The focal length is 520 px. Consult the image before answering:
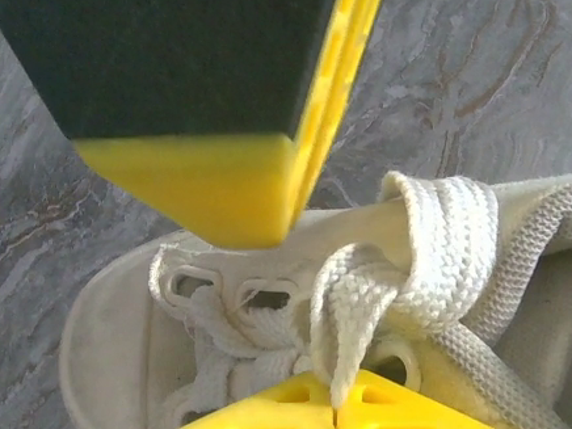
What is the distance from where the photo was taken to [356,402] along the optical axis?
0.077 meters

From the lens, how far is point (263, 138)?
0.074 m

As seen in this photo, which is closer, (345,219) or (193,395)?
(345,219)

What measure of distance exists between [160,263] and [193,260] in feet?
0.045

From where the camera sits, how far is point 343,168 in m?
0.203

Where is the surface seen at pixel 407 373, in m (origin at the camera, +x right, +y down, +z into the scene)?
(0.022, 0.028, 0.091)

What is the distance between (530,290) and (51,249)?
0.811 feet

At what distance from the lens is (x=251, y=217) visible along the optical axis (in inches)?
3.55

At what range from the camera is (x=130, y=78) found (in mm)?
75

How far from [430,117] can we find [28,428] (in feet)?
0.743

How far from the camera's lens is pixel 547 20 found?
6.98 inches

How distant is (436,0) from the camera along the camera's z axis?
0.670ft

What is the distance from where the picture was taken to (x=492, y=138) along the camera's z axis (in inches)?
6.89

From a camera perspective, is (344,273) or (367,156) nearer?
(344,273)

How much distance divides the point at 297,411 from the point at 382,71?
16.2 cm

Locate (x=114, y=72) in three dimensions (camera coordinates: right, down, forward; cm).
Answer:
(-2.4, -2.0, 7.5)

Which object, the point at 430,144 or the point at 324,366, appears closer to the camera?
the point at 324,366
